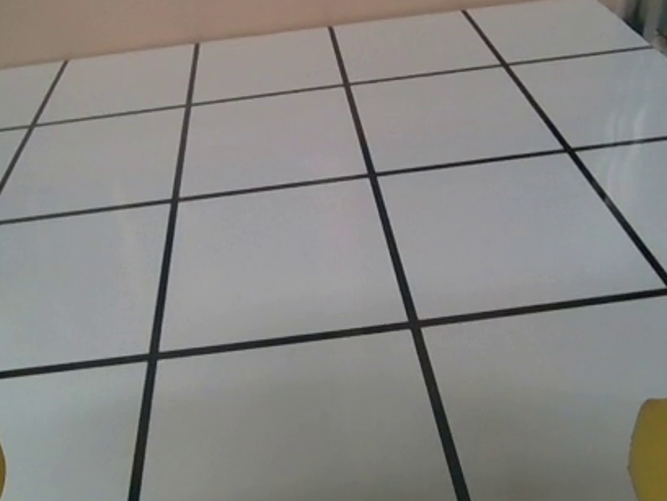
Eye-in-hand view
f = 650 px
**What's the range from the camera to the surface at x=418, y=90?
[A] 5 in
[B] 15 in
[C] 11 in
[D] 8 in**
B

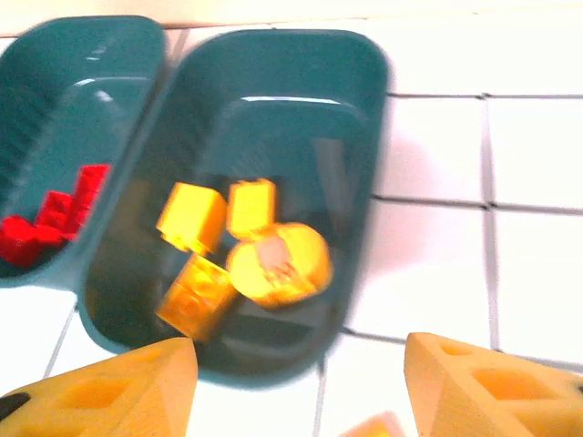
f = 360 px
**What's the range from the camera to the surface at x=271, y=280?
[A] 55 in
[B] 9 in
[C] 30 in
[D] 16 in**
B

